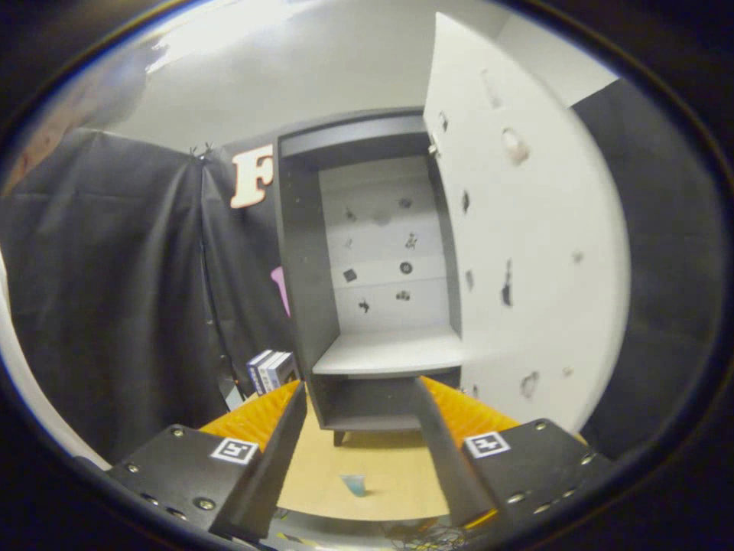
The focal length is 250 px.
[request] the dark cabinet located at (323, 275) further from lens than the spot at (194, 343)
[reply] no
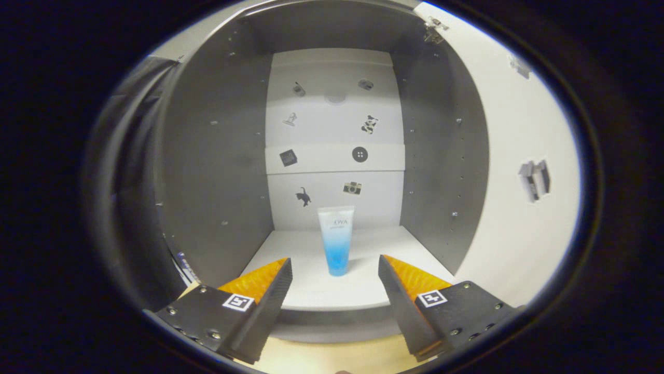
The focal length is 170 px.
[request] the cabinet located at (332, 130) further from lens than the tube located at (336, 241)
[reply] yes
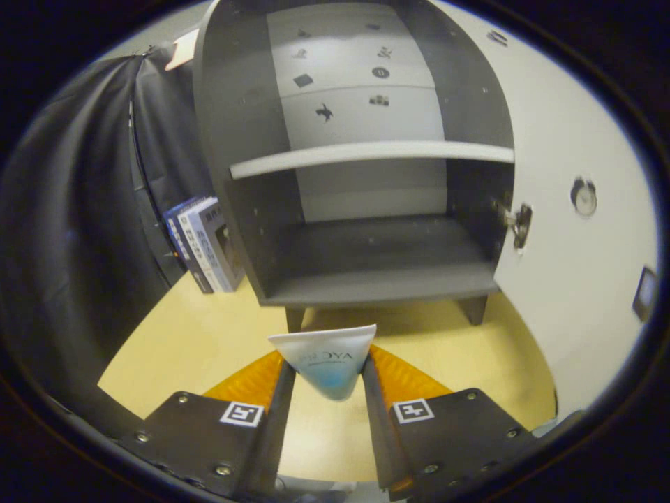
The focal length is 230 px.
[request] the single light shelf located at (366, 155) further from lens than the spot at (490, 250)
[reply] no
